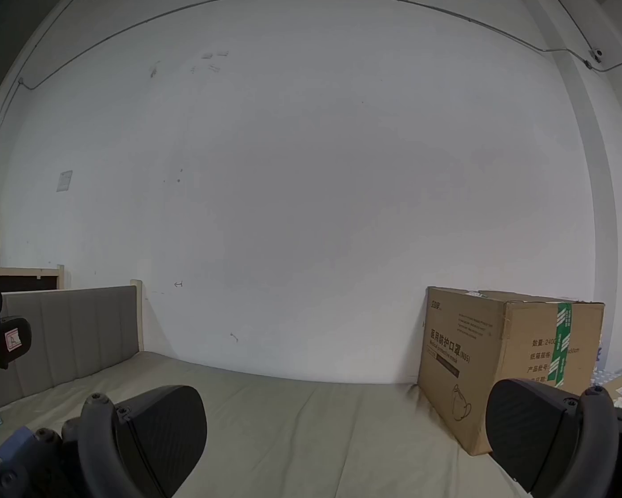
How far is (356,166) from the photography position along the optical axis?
118.6 cm

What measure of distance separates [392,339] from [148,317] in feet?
4.304

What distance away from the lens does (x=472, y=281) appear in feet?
3.582

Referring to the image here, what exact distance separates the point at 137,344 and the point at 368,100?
1.826 m

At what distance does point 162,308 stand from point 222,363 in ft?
1.457

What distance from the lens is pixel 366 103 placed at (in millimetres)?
1209

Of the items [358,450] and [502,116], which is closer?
[358,450]

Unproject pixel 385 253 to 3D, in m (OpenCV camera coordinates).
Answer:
(0.345, 0.020, 1.144)

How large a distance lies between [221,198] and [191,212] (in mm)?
181

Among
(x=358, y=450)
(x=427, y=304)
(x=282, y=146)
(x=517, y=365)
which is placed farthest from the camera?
(x=282, y=146)

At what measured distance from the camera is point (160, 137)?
4.282ft

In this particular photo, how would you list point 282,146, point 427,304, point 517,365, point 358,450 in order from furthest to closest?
point 282,146
point 427,304
point 358,450
point 517,365

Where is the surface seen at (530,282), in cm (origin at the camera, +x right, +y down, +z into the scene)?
(123.4, 18.4, 105.3)

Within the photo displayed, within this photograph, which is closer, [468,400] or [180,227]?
[468,400]

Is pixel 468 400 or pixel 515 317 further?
pixel 468 400

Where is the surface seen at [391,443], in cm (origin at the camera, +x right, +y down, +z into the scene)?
(22.8, 60.9, 60.6)

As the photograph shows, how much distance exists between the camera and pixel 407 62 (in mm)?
1212

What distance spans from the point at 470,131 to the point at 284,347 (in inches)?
60.56

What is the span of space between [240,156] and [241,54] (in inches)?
31.28

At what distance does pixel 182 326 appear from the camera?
3.928 ft

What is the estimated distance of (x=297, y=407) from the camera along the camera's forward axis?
83.9 centimetres

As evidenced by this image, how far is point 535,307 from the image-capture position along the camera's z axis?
1.632 ft

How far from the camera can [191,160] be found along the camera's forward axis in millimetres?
1268
